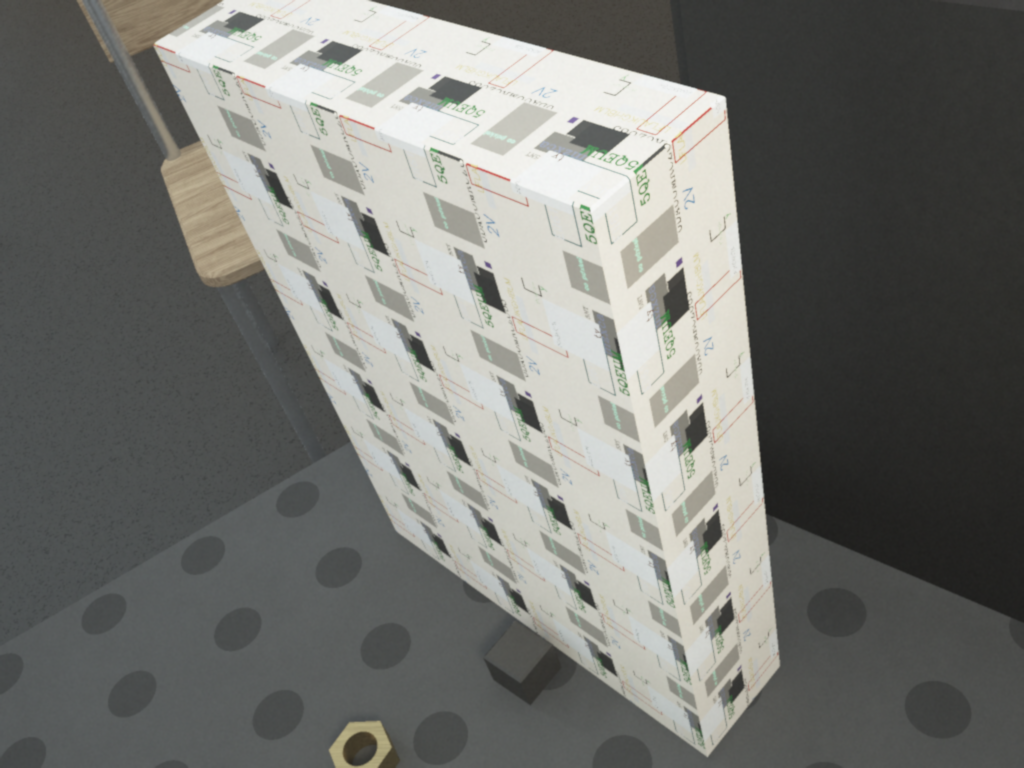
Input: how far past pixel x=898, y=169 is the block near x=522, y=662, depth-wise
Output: About 13.5 cm.
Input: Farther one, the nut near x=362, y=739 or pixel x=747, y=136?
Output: The nut near x=362, y=739.
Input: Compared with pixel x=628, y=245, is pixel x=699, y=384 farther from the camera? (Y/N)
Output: Y.
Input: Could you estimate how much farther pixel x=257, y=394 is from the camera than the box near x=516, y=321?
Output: About 178.7 cm.
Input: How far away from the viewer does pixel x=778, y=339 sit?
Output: About 44.0 cm.
